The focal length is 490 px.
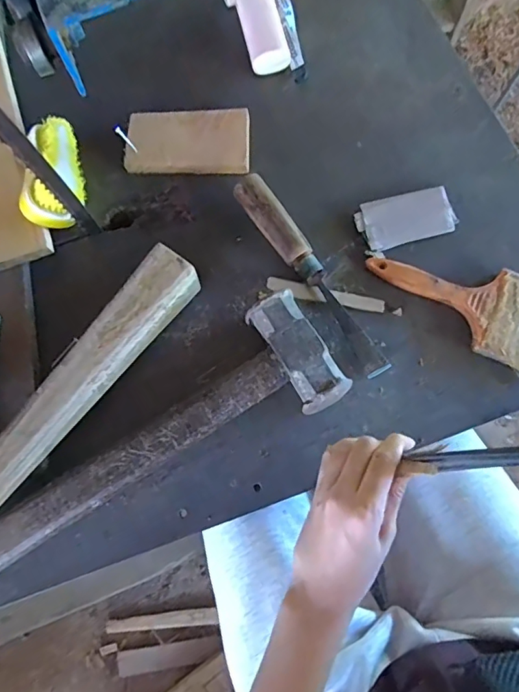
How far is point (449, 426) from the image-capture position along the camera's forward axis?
1.488ft

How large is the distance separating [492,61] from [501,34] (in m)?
0.090

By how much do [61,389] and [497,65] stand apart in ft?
5.596

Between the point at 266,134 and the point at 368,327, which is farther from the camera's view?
the point at 266,134

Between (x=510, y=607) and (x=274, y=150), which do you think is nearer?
(x=510, y=607)

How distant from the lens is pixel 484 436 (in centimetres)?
115.9

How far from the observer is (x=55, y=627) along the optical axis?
41.76 inches

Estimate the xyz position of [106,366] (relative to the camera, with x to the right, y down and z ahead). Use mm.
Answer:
(-133, 18, 426)

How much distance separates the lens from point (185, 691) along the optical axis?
1.012 m

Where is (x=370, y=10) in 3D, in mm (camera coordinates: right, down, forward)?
(136, -411, 604)

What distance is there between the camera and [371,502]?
0.321m

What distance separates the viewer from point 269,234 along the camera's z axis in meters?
0.490

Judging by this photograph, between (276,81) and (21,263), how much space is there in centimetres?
34.9

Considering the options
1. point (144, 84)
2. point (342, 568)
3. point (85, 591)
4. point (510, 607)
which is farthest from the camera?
point (85, 591)

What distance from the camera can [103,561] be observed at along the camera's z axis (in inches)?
16.97

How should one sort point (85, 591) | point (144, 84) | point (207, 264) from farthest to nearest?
point (85, 591) → point (144, 84) → point (207, 264)

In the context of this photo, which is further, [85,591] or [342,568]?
[85,591]

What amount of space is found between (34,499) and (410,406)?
0.341m

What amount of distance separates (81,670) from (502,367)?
1.077 meters

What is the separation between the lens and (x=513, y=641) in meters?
0.385

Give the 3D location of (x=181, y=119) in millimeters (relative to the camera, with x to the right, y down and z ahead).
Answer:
(-86, -250, 544)

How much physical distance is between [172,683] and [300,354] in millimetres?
949

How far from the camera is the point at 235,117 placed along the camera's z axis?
1.744ft
